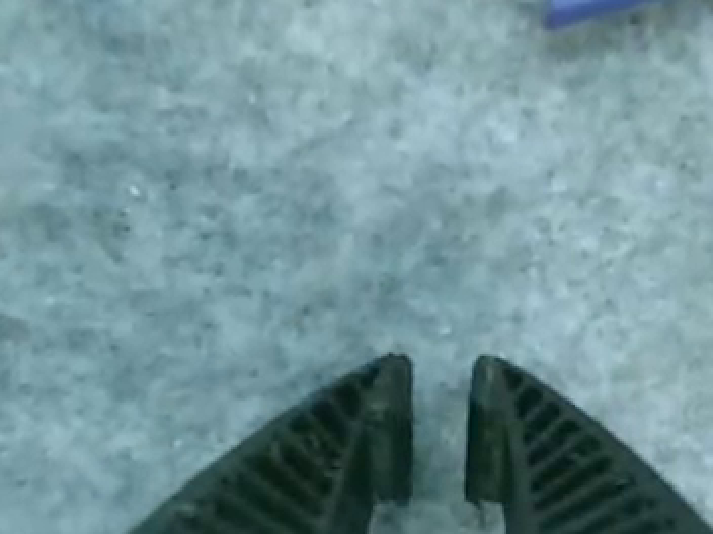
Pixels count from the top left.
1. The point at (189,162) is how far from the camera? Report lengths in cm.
12.6 cm
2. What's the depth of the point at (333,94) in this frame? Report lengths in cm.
12.3 cm
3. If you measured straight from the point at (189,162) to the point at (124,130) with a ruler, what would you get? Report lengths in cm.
1.0 cm
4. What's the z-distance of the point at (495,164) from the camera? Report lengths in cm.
12.0 cm
